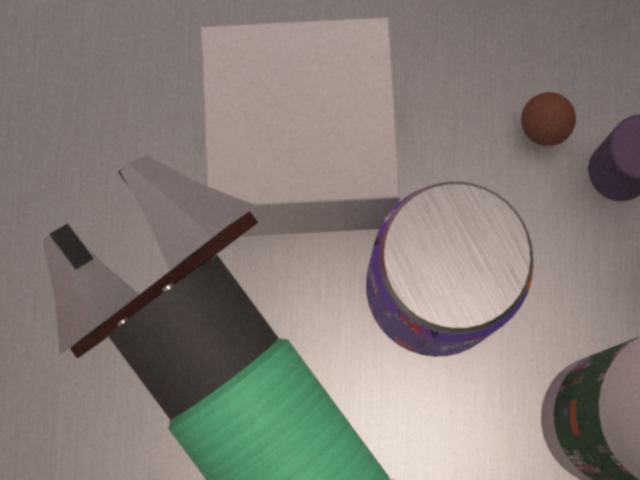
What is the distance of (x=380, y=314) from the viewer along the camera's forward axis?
664 mm

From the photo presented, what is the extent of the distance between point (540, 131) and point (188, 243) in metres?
0.302

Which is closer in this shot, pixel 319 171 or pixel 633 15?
pixel 319 171

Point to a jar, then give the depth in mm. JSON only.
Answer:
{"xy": [448, 268], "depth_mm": 602}

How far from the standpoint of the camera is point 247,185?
63.8 cm

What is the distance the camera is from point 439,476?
27.45 inches

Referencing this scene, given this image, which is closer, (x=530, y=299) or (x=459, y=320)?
(x=459, y=320)

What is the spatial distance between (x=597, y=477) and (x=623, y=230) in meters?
0.162

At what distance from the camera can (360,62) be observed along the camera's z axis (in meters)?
0.650

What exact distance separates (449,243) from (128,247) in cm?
21.5

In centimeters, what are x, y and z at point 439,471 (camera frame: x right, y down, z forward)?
(6.9, 13.5, 69.8)

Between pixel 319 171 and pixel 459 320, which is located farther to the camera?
pixel 319 171

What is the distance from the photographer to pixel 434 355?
695mm

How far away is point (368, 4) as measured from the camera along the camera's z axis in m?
0.749

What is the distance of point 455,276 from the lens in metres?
0.601

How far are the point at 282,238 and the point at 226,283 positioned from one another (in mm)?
222

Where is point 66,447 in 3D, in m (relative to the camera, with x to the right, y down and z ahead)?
(-0.148, 0.121, 0.700)

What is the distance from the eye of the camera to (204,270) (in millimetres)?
496

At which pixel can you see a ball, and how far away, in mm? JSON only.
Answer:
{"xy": [548, 119], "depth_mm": 703}
